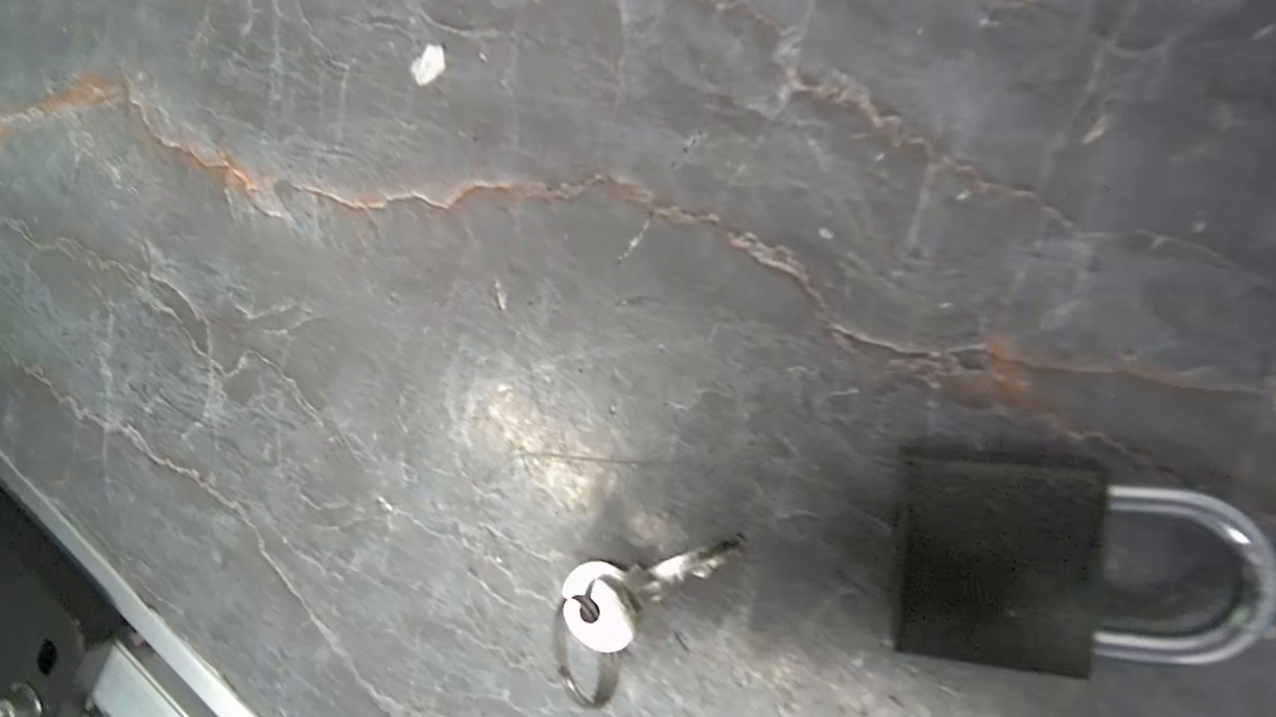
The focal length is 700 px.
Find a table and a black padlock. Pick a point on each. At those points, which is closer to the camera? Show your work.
Table: pixel (362, 122), depth ≈ 15.0 cm
Black padlock: pixel (1001, 563), depth ≈ 10.8 cm
Compare the depths: 10.8 < 15.0
Closer to the camera: black padlock
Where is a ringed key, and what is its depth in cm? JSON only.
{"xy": [634, 595], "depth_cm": 14.2}
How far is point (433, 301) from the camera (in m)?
0.149
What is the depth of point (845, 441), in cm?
12.6
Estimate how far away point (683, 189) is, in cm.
12.9
